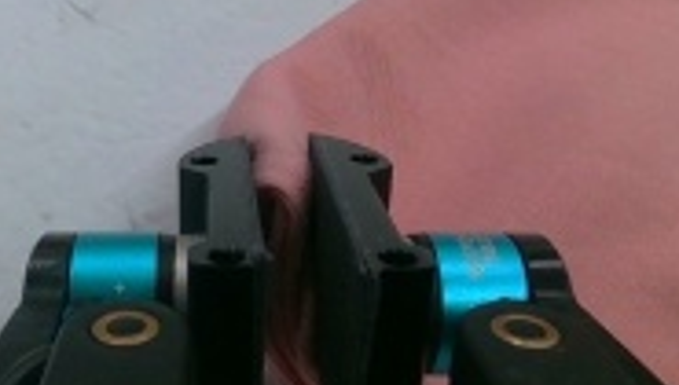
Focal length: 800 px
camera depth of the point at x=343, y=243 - 8.9 centimetres
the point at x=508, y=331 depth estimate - 7.7 centimetres
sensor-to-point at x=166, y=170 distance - 13.3 centimetres
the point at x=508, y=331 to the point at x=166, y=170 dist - 7.4 centimetres
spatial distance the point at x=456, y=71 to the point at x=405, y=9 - 1.7 centimetres
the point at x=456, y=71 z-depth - 15.0 centimetres
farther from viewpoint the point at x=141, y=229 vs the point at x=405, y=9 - The point at x=405, y=9
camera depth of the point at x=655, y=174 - 13.9 centimetres
